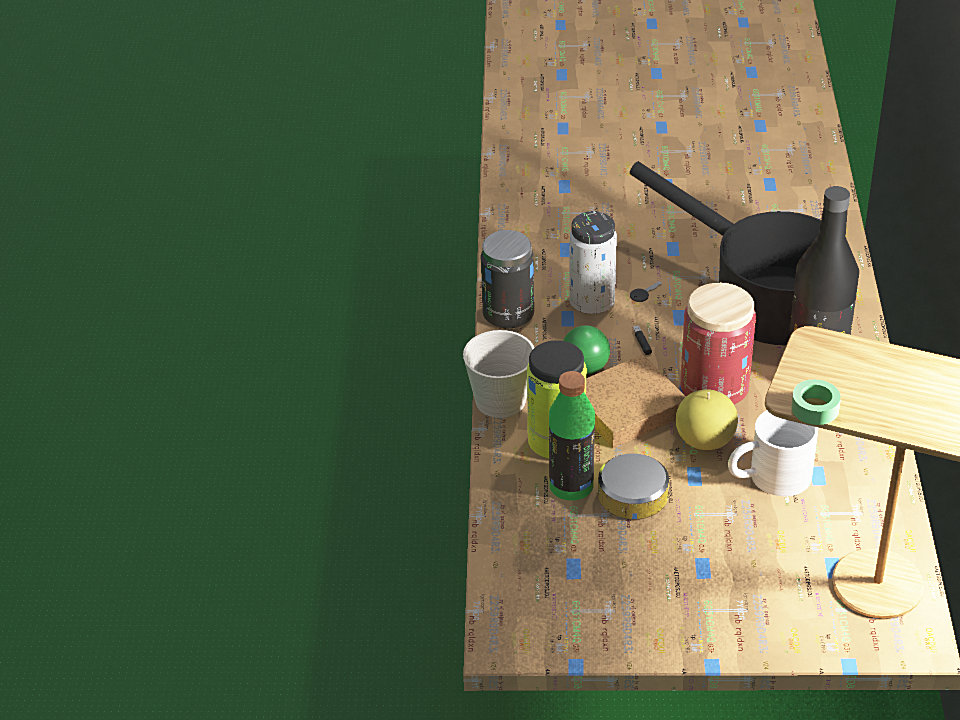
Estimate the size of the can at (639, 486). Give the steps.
Physical size ≈ 8.3 cm
Endpoints: (598, 486), (668, 486)
Size in the image = 668 - 598 = 70 px
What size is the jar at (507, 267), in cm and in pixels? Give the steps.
Physical size ≈ 13.1 cm
Endpoints: (507, 230), (507, 327)
Size in the image = 327 - 230 = 97 px
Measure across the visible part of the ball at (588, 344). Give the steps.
Physical size ≈ 6.0 cm
Endpoints: (577, 327), (603, 366)
Size in the image = sqrt((603 - 577)^2 + (366 - 327)^2) = 47 px
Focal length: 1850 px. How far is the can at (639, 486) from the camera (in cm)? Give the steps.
Distance = focal length * physical size / size in the image = 1850 * 8.3 / 70 = 219.4 cm
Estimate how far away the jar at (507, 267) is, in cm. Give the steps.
Distance = focal length * physical size / size in the image = 1850 * 13.1 / 97 = 249.8 cm
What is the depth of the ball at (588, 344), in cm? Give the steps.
Distance = focal length * physical size / size in the image = 1850 * 6.0 / 47 = 236.2 cm
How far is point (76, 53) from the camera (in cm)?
460.8
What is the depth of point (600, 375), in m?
2.36
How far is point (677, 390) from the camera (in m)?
2.34
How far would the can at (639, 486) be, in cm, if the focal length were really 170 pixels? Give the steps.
Distance = focal length * physical size / size in the image = 170 * 8.3 / 70 = 20.2 cm
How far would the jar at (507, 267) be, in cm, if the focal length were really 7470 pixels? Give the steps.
Distance = focal length * physical size / size in the image = 7470 * 13.1 / 97 = 1008.8 cm
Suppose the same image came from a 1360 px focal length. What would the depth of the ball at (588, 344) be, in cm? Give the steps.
Distance = focal length * physical size / size in the image = 1360 * 6.0 / 47 = 173.6 cm
